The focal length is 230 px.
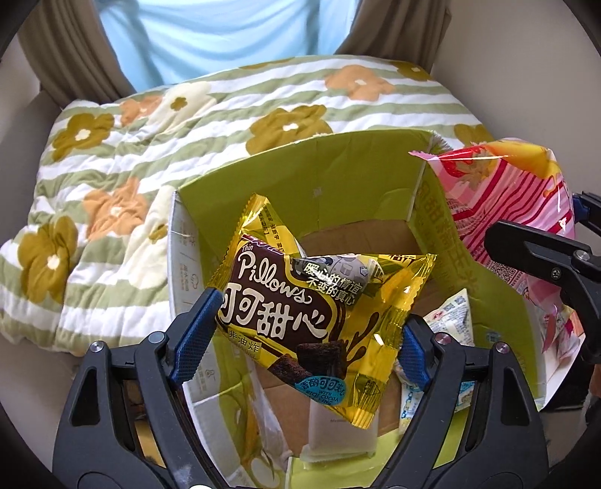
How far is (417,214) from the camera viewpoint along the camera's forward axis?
10.02 inches

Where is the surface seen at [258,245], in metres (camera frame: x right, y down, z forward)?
(-0.019, 0.006, 0.104)

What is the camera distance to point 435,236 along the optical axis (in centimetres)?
23.1

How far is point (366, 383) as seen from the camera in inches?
3.01

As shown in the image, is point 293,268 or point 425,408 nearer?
point 425,408

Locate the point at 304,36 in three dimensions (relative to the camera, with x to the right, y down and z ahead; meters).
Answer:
(0.025, -1.099, 0.964)

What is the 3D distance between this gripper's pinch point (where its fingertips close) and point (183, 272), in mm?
84

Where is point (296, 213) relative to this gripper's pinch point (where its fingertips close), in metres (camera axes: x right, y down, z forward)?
(-0.004, -0.053, 0.106)

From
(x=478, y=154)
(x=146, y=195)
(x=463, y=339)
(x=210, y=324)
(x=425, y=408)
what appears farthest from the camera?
(x=146, y=195)

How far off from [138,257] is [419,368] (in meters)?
0.582

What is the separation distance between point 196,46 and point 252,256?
134.6cm

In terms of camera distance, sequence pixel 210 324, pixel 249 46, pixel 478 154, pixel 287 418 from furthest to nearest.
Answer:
pixel 249 46, pixel 287 418, pixel 210 324, pixel 478 154

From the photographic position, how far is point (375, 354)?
80 millimetres

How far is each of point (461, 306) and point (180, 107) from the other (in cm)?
93.1

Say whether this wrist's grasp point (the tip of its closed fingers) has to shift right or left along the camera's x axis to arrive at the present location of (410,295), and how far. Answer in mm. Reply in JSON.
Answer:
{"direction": "right", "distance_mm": 44}

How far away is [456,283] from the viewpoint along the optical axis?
0.204m

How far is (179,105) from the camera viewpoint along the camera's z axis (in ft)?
2.210

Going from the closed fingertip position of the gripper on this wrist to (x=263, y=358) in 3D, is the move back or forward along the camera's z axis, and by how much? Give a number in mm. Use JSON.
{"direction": "back", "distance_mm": 45}

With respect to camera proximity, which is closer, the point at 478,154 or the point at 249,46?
the point at 478,154

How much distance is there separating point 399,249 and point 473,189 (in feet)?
0.637

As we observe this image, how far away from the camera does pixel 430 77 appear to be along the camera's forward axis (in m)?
0.851

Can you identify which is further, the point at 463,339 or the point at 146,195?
the point at 146,195

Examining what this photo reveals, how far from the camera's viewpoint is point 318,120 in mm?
650

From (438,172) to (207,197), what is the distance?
6.44 inches

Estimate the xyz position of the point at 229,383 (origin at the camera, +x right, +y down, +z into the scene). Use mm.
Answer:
(-55, 117, 145)

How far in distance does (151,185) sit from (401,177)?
0.634 m

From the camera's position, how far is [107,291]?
1.321 feet
